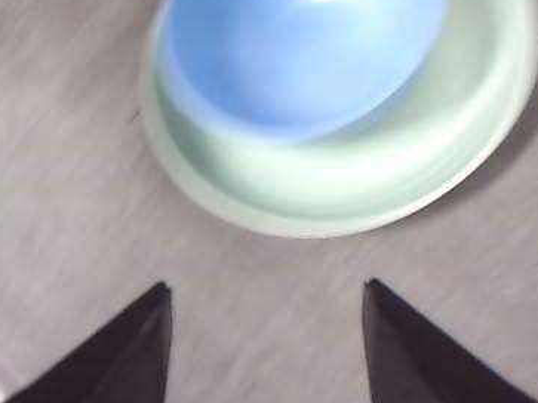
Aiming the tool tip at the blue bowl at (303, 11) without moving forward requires 2.1 cm right and 0.7 cm up.
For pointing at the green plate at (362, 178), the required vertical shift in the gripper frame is down.
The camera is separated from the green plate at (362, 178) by 32.9 cm.
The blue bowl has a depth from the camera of 36.8 cm.
